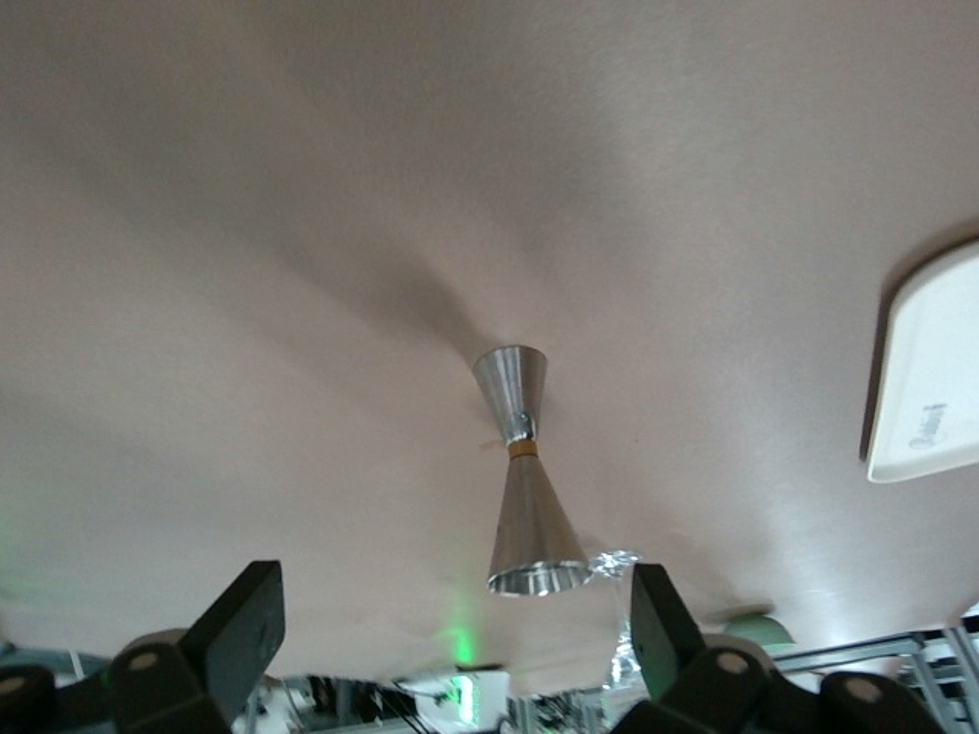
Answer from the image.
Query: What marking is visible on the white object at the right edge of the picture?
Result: The white object bears faint grey lettering.
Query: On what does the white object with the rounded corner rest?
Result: The white object rests on the pale tabletop.
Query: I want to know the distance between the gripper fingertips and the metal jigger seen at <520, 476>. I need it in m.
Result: 0.117 metres
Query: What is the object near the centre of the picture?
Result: A metal jigger
